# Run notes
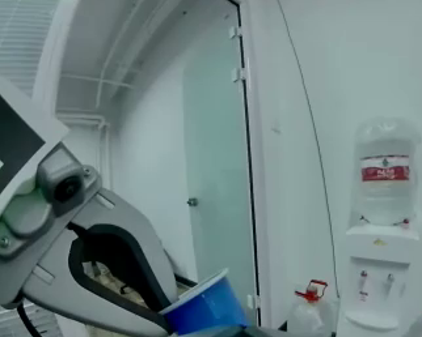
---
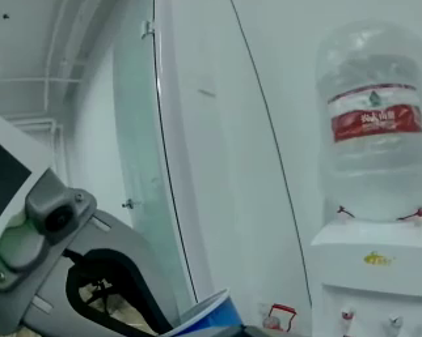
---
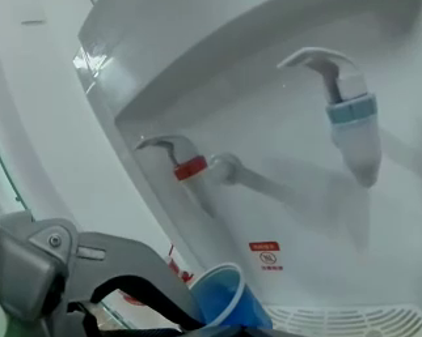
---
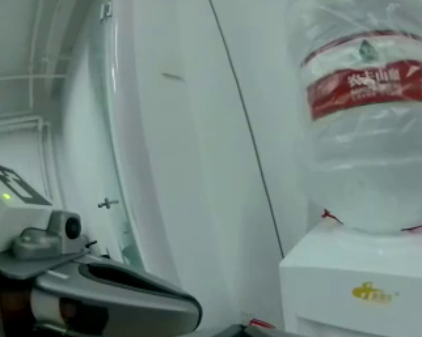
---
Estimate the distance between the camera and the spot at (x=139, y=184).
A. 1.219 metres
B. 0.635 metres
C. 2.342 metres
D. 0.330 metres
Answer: B. 0.635 metres
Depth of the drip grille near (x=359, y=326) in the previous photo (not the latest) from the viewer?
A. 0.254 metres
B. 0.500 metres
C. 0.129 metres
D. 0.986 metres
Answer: C. 0.129 metres
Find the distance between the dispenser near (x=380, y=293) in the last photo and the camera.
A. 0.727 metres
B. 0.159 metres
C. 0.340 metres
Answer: B. 0.159 metres
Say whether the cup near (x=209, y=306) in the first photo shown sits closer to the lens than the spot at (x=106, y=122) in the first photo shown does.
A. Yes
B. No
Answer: A. Yes
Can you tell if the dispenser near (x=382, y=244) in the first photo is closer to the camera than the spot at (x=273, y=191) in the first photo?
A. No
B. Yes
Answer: B. Yes
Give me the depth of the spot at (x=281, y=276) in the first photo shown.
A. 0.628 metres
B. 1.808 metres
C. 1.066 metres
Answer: C. 1.066 metres
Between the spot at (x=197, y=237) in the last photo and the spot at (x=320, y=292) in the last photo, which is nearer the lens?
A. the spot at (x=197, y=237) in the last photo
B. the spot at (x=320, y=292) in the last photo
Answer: B. the spot at (x=320, y=292) in the last photo
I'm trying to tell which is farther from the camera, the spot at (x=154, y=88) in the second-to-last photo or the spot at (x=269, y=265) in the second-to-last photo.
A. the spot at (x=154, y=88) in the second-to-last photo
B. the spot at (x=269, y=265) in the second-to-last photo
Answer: B. the spot at (x=269, y=265) in the second-to-last photo
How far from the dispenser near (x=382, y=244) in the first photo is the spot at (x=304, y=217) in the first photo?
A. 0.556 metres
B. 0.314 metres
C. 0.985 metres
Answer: A. 0.556 metres
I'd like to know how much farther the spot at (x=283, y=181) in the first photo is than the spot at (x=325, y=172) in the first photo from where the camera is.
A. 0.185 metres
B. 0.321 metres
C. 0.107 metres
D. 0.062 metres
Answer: A. 0.185 metres
